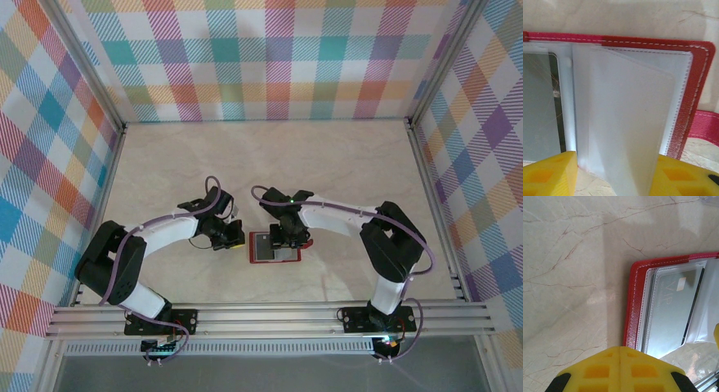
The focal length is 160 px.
1. State whether the red strap at <717, 126> appears left or right of the gripper.
[a] right [b] left
a
2. From the hand camera, give the red strap at <717, 126>'s vertical offset from the gripper centerline. Report lengths in meters.
up: 0.01 meters
